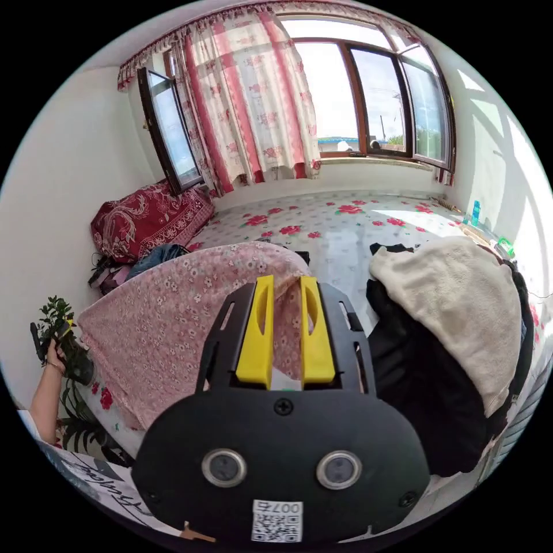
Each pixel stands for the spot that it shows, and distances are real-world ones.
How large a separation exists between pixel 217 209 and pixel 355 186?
143.0 cm

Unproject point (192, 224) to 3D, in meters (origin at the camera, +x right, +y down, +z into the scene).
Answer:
(-0.774, -0.523, 1.293)

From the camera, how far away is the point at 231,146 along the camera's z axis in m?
1.097

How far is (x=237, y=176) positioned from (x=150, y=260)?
1161 millimetres

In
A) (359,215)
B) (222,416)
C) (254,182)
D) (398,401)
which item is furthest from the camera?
(254,182)

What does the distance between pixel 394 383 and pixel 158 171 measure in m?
2.464

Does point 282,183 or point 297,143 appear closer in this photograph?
point 297,143

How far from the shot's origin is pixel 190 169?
1.244 metres

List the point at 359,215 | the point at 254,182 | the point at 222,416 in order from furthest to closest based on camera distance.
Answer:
the point at 254,182 → the point at 359,215 → the point at 222,416

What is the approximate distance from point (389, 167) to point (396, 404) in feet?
6.004

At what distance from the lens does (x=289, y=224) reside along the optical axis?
1.084 meters

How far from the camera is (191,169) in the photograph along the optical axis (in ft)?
4.137

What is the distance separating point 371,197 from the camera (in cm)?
128.3

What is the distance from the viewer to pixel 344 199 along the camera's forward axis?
1305 mm

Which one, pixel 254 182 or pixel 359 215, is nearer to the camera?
pixel 359 215

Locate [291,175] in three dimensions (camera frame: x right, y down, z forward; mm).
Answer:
(123, -956, 1266)

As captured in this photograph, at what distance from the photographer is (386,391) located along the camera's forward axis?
0.287m

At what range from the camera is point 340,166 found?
1.194 meters

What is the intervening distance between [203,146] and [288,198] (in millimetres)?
965

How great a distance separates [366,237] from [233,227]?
0.985m

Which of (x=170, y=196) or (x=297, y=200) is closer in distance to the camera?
(x=170, y=196)

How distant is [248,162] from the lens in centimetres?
118.3

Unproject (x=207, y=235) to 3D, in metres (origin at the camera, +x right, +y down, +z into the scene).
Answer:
(-0.594, -0.394, 1.256)
